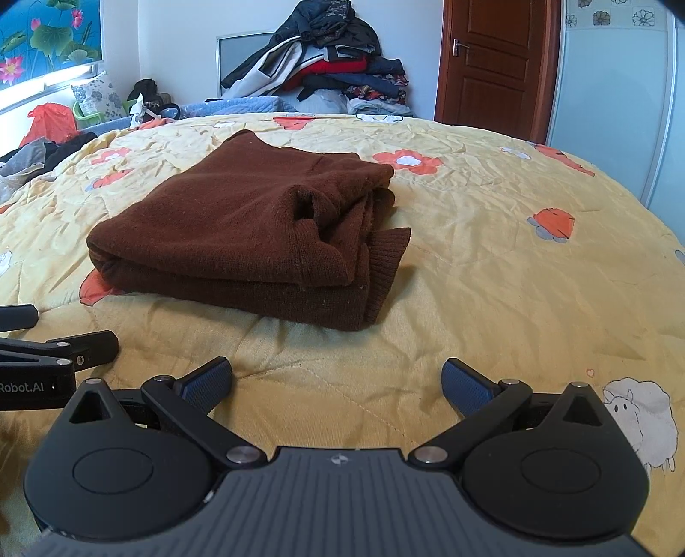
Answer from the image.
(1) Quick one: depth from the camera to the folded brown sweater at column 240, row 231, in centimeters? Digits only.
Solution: 17.4
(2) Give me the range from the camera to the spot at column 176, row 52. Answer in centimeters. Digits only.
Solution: 198.4
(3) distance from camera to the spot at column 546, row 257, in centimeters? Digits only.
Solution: 22.5
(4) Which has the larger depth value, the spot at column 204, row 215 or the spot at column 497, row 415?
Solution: spot at column 204, row 215
